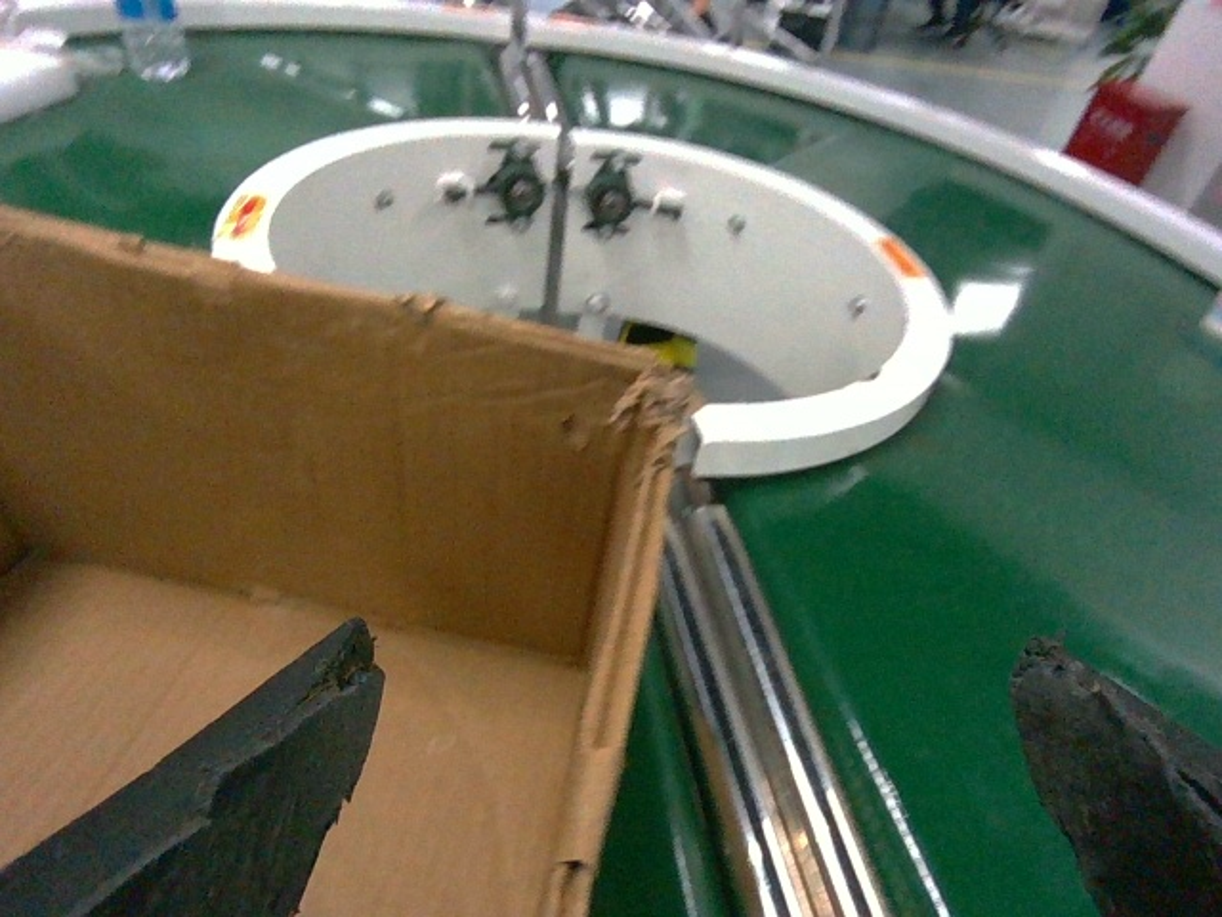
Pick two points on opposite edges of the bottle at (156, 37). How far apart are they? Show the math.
Actual size ≈ 7.1 cm
Opposite edges: (125, 45), (182, 32)
Size in the image = sqrt((182 - 125)^2 + (45 - 32)^2) = 58 px
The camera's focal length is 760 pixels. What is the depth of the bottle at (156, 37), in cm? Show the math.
Distance = focal length * actual size / size in the image = 760 * 7.1 / 58 = 93.0 cm
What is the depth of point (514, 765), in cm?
34.9
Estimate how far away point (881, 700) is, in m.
0.427
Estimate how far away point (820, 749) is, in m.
0.393
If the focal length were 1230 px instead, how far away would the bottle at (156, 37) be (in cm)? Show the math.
Distance = focal length * actual size / size in the image = 1230 * 7.1 / 58 = 150.6 cm
